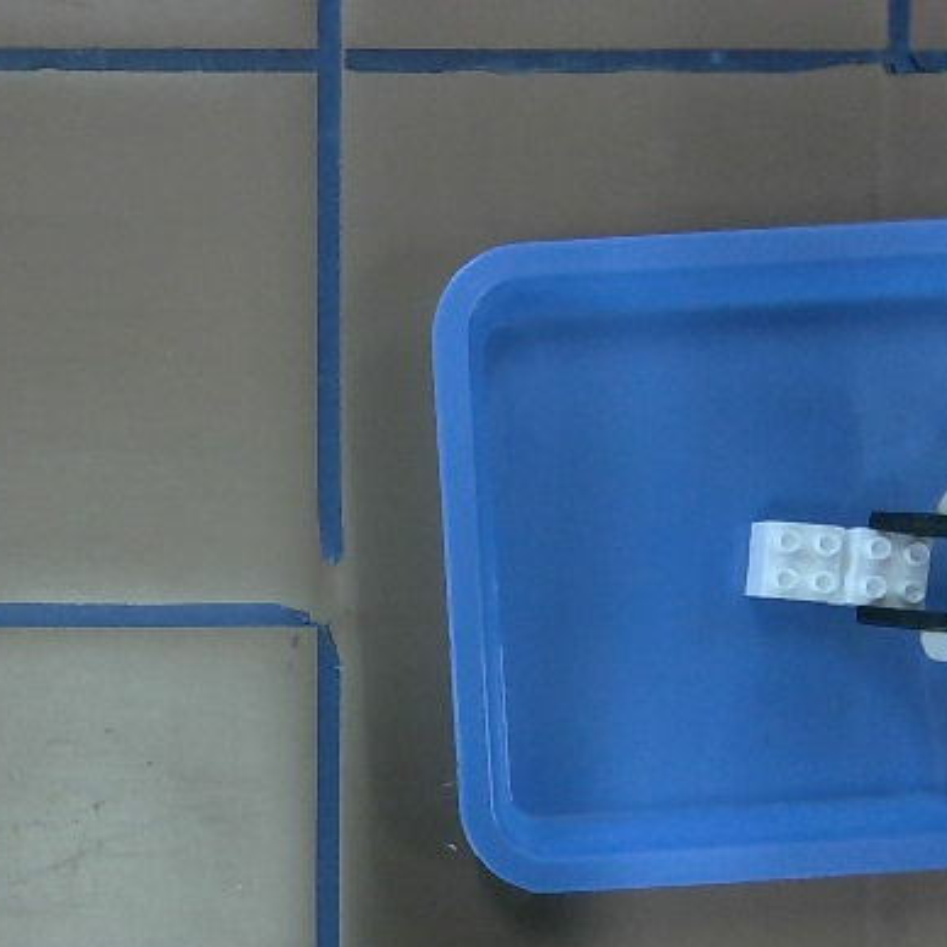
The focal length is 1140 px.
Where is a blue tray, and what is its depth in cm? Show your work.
Location: (652, 391)
Edges: (764, 232), (800, 873)
Span in the image = sqrt((800 - 764)**2 + (873 - 232)**2) = 642 px
Actual span ~ 25.7 cm
Distance from the camera = focal length * actual span / span in the image = 1140 * 25.7 / 642 = 45.6 cm
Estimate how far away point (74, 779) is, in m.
0.490
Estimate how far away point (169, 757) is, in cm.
48.9
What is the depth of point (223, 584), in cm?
48.4
